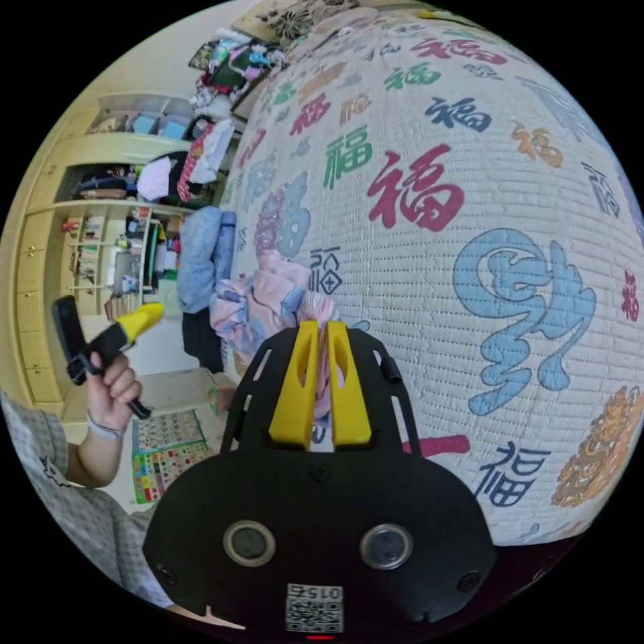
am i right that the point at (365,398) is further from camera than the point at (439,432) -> nope
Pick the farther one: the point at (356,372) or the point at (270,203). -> the point at (270,203)
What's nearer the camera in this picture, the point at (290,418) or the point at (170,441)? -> the point at (290,418)
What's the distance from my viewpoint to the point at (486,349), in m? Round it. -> 0.12 m
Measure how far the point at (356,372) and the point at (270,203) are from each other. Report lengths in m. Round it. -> 0.37 m
